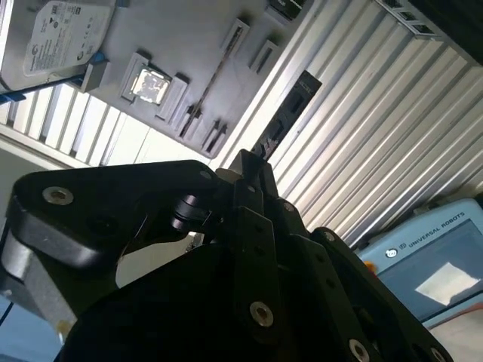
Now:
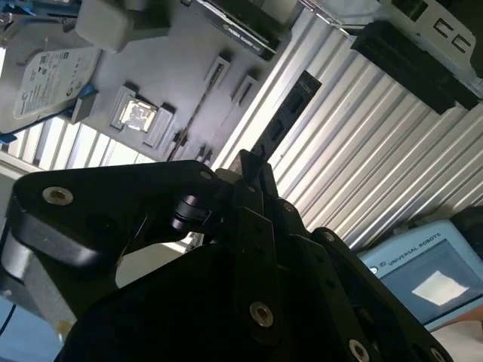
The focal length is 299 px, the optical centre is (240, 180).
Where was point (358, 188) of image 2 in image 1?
[377, 166]
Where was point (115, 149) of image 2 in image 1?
[125, 123]
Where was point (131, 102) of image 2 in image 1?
[144, 71]
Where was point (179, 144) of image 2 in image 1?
[194, 116]
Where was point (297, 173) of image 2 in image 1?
[315, 149]
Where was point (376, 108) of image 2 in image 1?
[400, 79]
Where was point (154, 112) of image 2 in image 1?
[167, 83]
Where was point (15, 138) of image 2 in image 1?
[24, 99]
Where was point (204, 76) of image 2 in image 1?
[221, 43]
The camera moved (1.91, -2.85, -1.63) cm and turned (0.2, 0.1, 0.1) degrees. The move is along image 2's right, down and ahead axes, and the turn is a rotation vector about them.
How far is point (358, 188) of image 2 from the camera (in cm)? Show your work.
In image 1: (377, 166)
Lens distortion: small
With the camera's turn undone = (377, 166) rotated by (-0.2, -0.1, -0.1) degrees = (376, 167)
Disparity in y = 167 - 188 = -21 px
Pixels from centre = 167 - 180 = -13 px
Depth = (focal length × move down - pixels from centre × move ahead) / disparity = (299 × (-2.85) - (-13) × (-1.63)) / (-21) = (-852.15 - 21.19) / (-21) = -873.34 / (-21) = 41.6 cm
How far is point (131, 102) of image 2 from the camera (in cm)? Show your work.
In image 1: (144, 71)
Lens distortion: small
With the camera's turn undone = (144, 71) rotated by (-0.2, -0.1, -0.1) degrees = (143, 72)
Disparity in y = 72 - 102 = -30 px
Pixels from centre = 72 - 180 = -108 px
Depth = (focal length × move down - pixels from centre × move ahead) / disparity = (299 × (-2.85) - (-108) × (-1.63)) / (-30) = (-852.15 - 176.04) / (-30) = -1028.19 / (-30) = 34.3 cm
